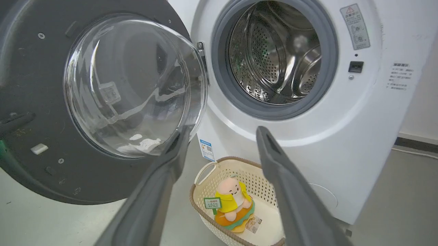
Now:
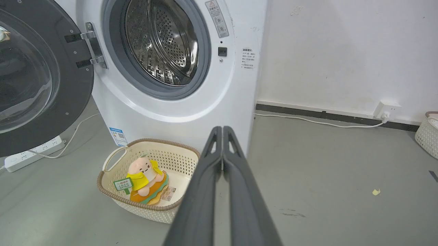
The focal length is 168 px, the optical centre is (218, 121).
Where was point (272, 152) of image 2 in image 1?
[391, 199]
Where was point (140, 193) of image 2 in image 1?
[227, 217]
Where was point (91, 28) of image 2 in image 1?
[201, 48]
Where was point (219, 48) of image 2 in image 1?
[352, 63]
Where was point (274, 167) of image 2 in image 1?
[397, 222]
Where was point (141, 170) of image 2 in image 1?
[230, 192]
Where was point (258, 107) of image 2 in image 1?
hidden
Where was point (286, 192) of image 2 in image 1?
out of view
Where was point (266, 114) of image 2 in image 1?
hidden
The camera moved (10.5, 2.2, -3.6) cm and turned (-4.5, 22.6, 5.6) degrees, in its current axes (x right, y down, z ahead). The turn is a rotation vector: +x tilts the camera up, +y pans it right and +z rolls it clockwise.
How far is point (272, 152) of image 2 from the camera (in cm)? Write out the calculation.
Same point in image 1: (391, 199)
Lens distortion: too large to triangulate
Estimated depth ≈ 79.4 cm
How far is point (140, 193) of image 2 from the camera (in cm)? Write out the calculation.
Same point in image 1: (227, 217)
Lens distortion: small
With the camera's turn undone = (227, 217) rotated by (4.5, -22.6, -5.6) degrees = (169, 206)
Parallax in x = 169 - 140 = 29 px
Pixels from centre = 169 - 218 = -49 px
Depth = (focal length · move right - pixels from centre · move ahead) / parallax = (168 · 10.5 - (-49) · (-3.6)) / 29 = (1764 - 176.4) / 29 = 1587.6 / 29 = 54.7 cm
